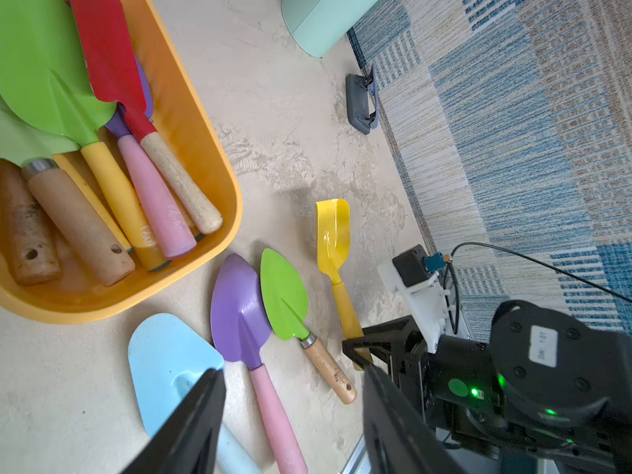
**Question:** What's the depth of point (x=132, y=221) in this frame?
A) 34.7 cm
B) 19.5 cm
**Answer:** B) 19.5 cm

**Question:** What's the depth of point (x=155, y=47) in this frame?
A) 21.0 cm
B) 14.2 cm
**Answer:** A) 21.0 cm

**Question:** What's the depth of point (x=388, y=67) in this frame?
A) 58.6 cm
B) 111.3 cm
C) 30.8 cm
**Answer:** A) 58.6 cm

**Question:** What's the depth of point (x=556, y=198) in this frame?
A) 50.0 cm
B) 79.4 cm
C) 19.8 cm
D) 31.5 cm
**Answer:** A) 50.0 cm

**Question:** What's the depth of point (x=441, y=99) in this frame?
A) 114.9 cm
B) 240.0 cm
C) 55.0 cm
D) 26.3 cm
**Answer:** C) 55.0 cm

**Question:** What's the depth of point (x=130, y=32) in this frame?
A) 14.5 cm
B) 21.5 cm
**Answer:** B) 21.5 cm

